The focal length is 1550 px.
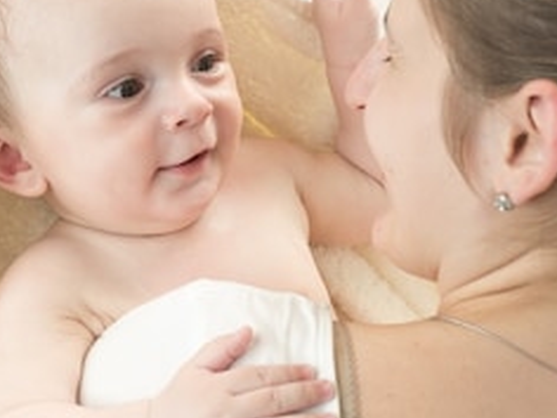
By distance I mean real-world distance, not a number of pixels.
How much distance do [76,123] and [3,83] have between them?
6 centimetres

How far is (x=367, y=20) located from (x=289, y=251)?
7.7 inches

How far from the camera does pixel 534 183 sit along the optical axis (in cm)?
81

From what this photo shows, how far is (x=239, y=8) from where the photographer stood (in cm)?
124

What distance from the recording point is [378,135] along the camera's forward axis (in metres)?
0.89

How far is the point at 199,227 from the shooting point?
1166 millimetres

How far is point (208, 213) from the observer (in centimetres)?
117

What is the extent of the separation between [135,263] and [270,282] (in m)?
0.10

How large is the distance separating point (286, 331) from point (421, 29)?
182 millimetres

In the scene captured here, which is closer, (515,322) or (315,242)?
(515,322)

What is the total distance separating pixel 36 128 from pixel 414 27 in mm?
344

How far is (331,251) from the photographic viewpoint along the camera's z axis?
125 centimetres

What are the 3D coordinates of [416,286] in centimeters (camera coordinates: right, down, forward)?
(11, 6, 121)

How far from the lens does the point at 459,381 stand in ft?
2.64

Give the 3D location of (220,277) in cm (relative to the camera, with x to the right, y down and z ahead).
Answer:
(-4, 5, 114)

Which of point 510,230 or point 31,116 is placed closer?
point 510,230

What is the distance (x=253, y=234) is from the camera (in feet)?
3.80

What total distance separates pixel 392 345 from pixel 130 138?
34 cm

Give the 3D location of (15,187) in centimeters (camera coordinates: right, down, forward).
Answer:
(-19, -2, 112)

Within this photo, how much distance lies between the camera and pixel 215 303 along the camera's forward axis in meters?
0.81

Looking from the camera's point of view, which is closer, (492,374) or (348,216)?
(492,374)
